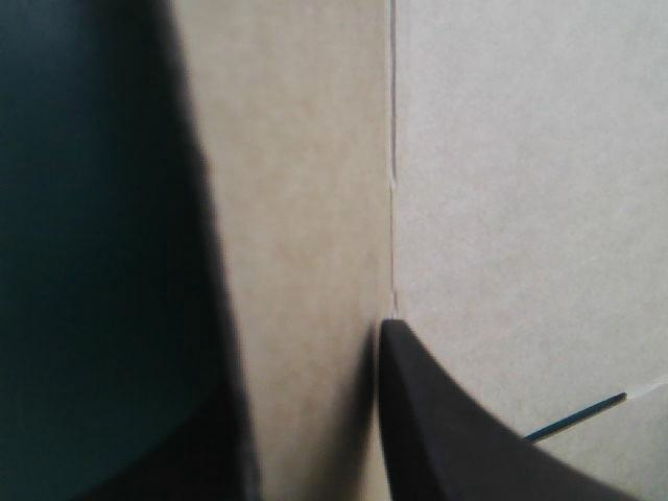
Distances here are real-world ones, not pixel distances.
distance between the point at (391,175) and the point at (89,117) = 8.0 cm
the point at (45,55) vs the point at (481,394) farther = the point at (481,394)
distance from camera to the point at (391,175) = 15.0 cm
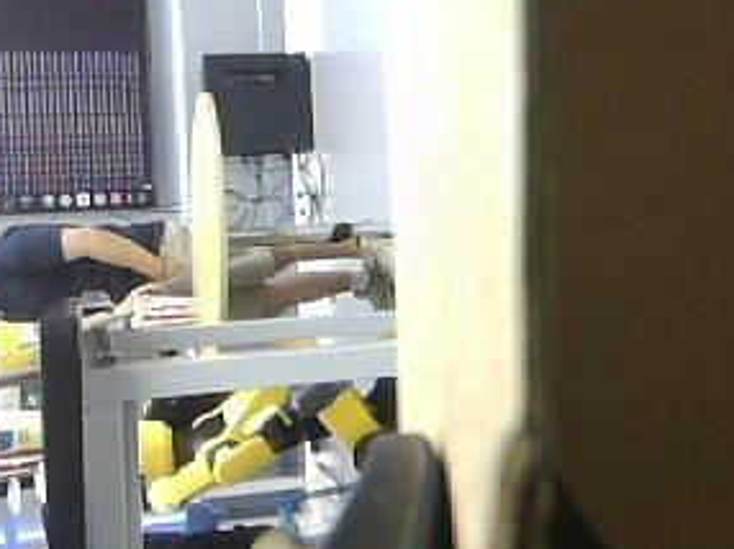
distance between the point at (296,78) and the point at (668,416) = 388.0 cm
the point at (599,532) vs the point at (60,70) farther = the point at (60,70)
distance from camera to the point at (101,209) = 450.2 cm
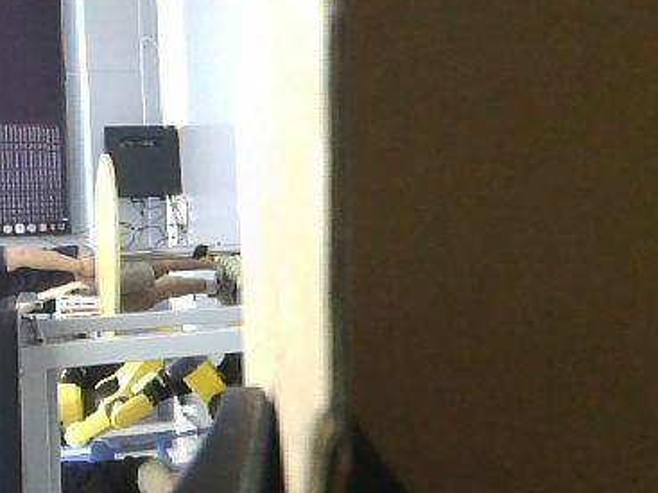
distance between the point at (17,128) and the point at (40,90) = 22.1 cm
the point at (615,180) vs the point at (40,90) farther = the point at (40,90)
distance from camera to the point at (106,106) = 444.3 cm
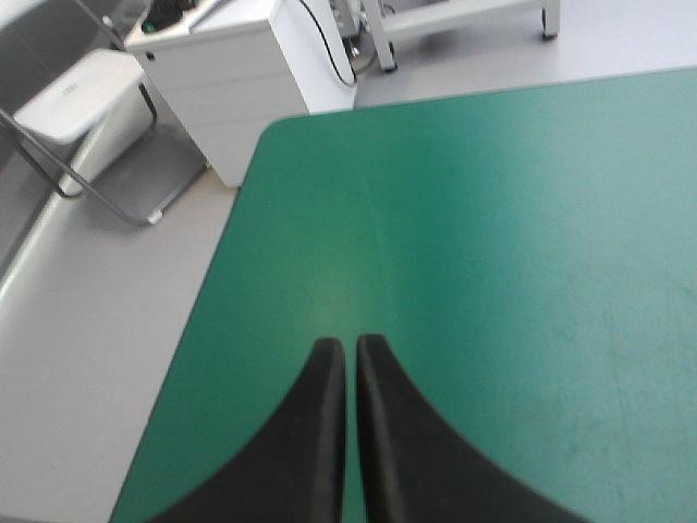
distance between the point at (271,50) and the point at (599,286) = 119.8 cm
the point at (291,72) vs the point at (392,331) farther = the point at (291,72)
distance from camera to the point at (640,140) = 40.9 cm
